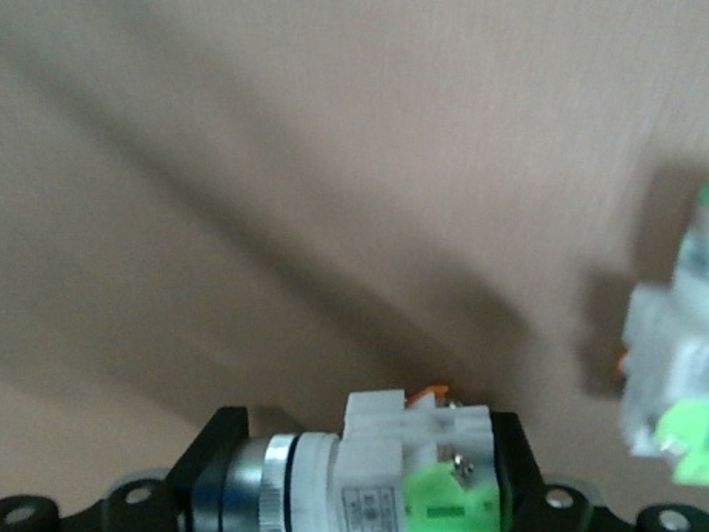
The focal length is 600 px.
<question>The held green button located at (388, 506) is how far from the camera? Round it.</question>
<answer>The camera is 13cm from the held green button located at (388, 506).</answer>
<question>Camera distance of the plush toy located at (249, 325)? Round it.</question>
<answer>There isn't a plush toy in this view.</answer>
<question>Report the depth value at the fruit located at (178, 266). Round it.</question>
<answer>I can't tell, because I don't see any fruit.</answer>
